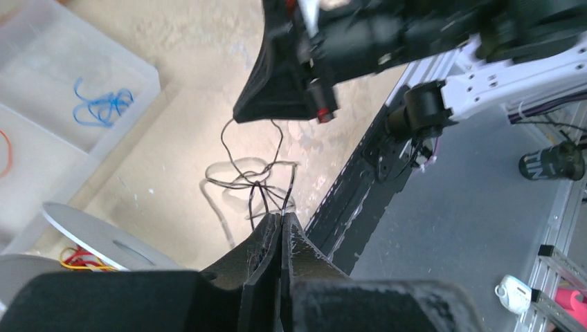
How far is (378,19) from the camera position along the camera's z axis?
0.672 feet

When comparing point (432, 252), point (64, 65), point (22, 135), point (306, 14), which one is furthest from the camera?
point (432, 252)

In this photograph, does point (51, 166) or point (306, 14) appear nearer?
point (306, 14)

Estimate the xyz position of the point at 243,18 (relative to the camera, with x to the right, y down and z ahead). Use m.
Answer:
(-0.099, -0.272, 0.534)

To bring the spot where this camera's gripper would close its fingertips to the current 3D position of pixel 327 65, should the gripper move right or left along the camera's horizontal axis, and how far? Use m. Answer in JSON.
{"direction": "right", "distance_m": 0.028}

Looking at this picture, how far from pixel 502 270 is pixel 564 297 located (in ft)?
0.60

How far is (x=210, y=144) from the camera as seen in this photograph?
478 mm

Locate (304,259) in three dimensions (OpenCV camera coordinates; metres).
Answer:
(0.002, 0.026, 0.085)

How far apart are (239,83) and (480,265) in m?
0.61

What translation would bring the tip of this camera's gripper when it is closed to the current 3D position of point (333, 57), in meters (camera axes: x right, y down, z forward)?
(0.034, -0.106, 0.066)

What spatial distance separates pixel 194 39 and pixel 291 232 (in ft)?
1.60

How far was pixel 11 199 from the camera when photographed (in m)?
0.38

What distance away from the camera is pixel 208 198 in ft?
1.52

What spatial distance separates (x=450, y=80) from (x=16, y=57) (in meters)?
0.62

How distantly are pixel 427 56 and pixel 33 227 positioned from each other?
1.522ft

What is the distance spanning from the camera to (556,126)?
30.98 inches

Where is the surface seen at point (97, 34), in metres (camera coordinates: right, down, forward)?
(-0.276, -0.185, 0.404)

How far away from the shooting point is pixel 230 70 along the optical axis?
1.670ft

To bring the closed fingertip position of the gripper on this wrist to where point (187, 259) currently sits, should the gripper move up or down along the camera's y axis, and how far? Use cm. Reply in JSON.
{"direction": "down", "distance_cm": 11.0}

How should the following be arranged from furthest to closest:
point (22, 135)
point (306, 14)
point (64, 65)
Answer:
point (64, 65), point (22, 135), point (306, 14)

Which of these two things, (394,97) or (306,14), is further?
(394,97)

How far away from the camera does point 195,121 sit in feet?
1.56

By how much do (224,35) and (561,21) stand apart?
1.518ft

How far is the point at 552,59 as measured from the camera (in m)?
0.37

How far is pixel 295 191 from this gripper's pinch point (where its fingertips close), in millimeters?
367

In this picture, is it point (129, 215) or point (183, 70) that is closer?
point (129, 215)

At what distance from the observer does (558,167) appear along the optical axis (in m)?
0.63
